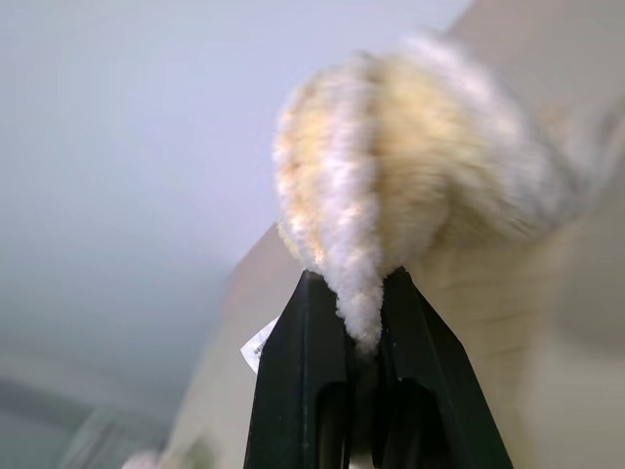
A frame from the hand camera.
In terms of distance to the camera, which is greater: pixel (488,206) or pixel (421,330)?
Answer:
pixel (488,206)
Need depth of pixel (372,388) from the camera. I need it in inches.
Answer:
2.5
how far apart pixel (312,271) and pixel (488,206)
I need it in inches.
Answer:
1.8
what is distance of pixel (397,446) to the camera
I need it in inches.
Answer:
2.5
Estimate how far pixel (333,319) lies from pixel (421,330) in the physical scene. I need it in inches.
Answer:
0.6
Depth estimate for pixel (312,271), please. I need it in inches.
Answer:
2.8
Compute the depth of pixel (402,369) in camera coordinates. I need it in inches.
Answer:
2.3
